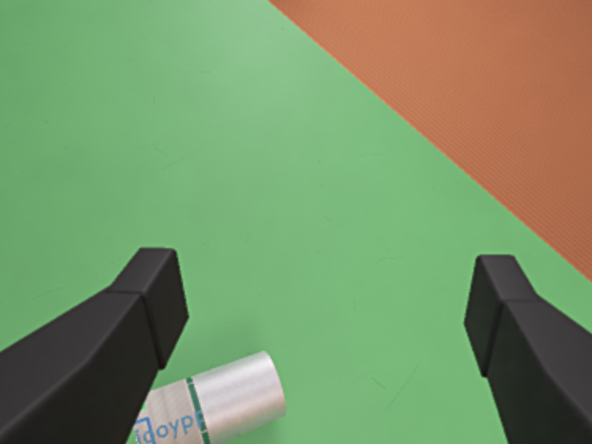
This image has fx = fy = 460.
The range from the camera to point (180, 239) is 22.0 cm.
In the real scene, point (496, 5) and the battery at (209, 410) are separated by 243.4 cm, point to point.
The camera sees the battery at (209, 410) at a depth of 15.7 cm.
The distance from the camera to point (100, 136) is 24.5 cm.
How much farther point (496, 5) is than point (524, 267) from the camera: 187.7 cm.
